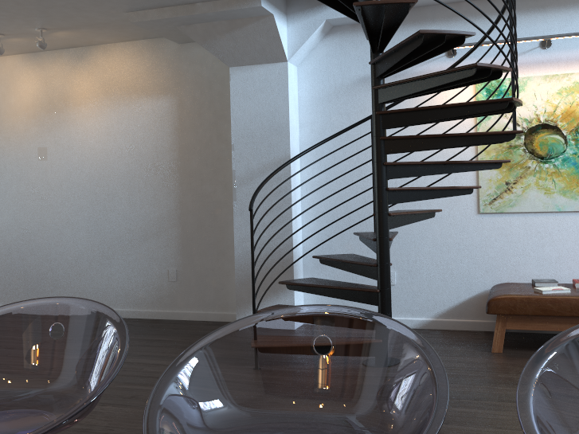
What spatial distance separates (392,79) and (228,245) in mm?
2321

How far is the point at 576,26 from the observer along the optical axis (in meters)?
6.16

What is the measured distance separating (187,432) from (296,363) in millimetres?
272

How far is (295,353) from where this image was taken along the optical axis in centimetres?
145

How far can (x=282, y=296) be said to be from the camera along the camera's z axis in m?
6.75

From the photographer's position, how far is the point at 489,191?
643 centimetres

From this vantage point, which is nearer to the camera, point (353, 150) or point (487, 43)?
point (487, 43)

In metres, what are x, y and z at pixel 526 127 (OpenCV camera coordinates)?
(2.09, -0.79, 6.31)

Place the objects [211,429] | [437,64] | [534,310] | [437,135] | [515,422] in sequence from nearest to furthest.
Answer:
[211,429] < [515,422] < [437,135] < [534,310] < [437,64]

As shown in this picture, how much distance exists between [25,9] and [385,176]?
3547 mm

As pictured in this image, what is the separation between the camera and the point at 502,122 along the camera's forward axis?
6368 millimetres

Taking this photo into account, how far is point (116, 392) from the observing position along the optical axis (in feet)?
15.2

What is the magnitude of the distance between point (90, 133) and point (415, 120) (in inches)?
161

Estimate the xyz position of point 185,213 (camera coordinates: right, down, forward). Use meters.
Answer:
(-1.09, -0.03, 7.37)

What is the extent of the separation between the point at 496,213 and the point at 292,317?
5296 millimetres

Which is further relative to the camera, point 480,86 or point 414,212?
point 480,86

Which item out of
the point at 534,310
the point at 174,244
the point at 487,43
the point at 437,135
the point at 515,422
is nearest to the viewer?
the point at 515,422

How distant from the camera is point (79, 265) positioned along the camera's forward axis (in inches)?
307

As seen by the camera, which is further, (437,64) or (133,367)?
(437,64)

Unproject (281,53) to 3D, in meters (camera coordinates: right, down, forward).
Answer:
(-0.08, -1.54, 6.60)

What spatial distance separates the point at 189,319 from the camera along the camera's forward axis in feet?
24.2

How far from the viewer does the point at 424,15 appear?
6552 mm

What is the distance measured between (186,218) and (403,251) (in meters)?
2.27
